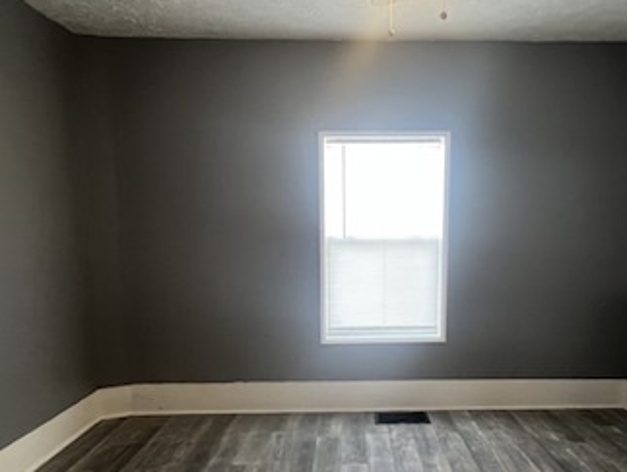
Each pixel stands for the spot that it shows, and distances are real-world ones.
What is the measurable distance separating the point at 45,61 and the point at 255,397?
8.51 ft

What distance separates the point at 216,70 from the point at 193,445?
2.58 meters

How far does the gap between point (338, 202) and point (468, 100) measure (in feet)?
3.97

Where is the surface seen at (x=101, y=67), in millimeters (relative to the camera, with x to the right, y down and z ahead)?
(-1435, -1135, 4038)

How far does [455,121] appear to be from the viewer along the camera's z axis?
3.89 meters

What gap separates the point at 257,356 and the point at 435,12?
2633 mm

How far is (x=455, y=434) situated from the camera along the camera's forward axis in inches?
130

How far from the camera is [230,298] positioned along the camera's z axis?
157 inches

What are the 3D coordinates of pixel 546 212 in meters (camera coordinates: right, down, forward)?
(1.77, -0.16, 3.82)

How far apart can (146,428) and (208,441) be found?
56 cm

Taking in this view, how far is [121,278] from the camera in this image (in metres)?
4.02

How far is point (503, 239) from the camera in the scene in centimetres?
385

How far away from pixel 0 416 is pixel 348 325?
224cm

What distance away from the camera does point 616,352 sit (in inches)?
147

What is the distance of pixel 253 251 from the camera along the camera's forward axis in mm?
3976

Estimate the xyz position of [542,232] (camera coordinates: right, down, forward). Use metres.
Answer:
(1.75, -0.02, 3.82)

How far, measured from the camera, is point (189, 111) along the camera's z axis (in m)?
4.02

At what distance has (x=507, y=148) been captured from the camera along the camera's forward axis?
386 centimetres
